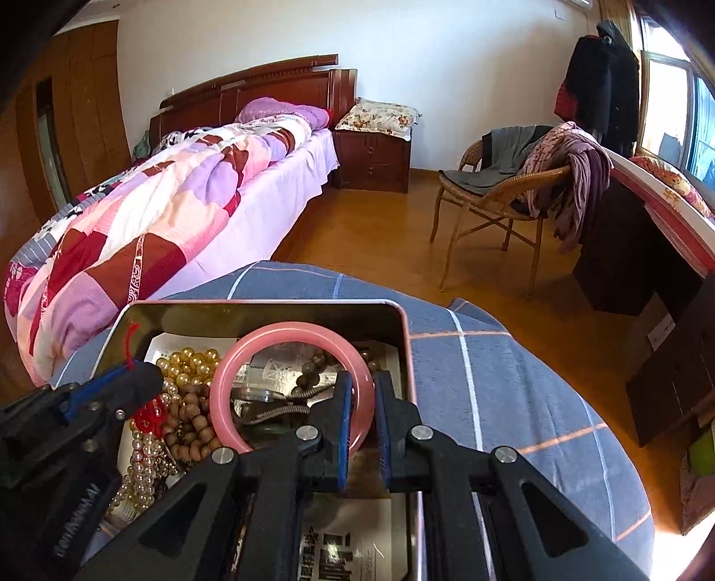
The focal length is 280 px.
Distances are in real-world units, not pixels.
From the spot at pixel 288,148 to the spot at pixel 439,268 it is 912 mm.
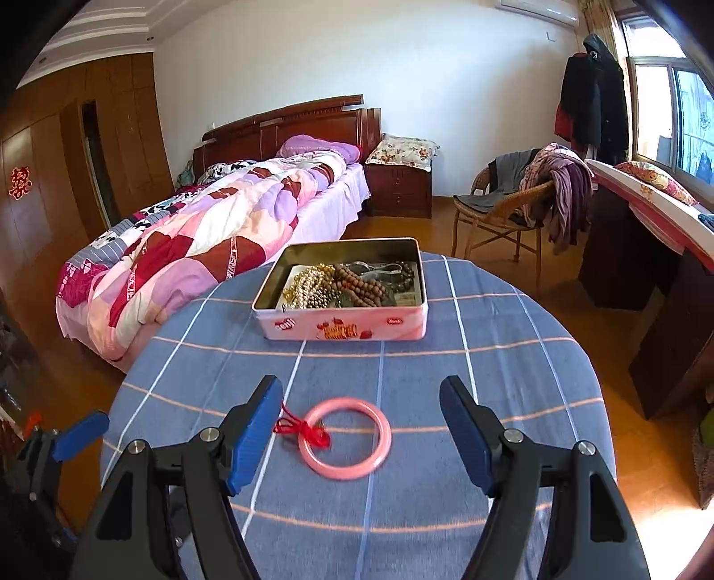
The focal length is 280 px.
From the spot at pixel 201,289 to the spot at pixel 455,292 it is 578 mm.
